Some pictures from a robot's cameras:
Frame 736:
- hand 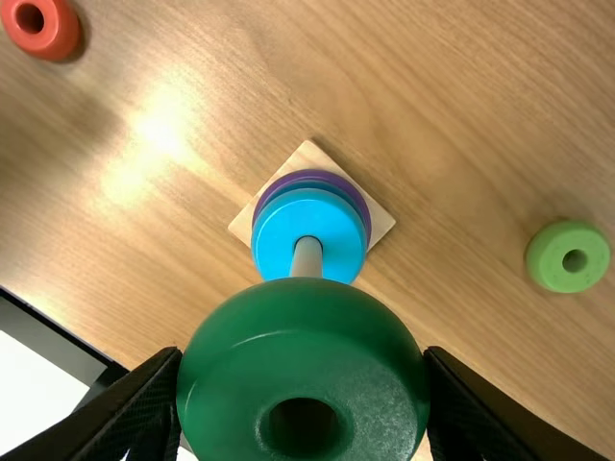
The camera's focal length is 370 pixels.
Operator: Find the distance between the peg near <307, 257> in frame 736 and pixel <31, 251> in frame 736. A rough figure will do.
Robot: 245 millimeters
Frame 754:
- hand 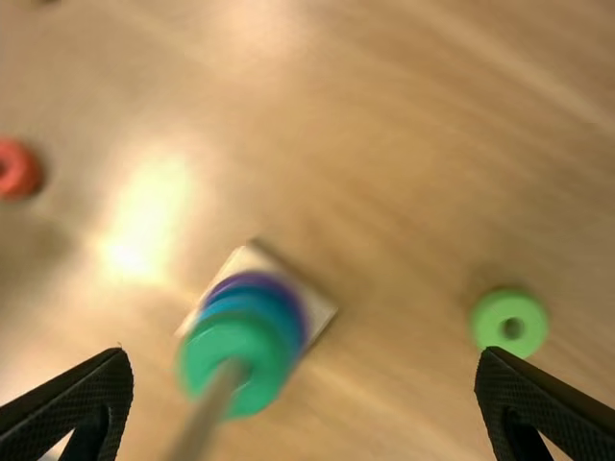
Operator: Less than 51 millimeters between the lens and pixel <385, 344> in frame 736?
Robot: no
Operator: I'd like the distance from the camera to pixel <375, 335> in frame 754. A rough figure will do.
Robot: 290 millimeters
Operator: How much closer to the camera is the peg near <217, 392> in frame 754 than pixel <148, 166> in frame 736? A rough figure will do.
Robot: 104 millimeters
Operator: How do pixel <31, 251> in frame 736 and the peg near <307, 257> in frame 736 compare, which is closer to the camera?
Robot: the peg near <307, 257> in frame 736
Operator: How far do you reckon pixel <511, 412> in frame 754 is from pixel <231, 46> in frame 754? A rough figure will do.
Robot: 277 millimeters
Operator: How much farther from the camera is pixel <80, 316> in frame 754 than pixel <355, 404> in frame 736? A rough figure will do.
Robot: 218 millimeters
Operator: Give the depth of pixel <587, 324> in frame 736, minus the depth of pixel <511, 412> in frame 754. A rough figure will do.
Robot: 213 millimeters
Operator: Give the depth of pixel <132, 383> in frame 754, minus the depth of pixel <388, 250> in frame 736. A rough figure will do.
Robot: -185 millimeters
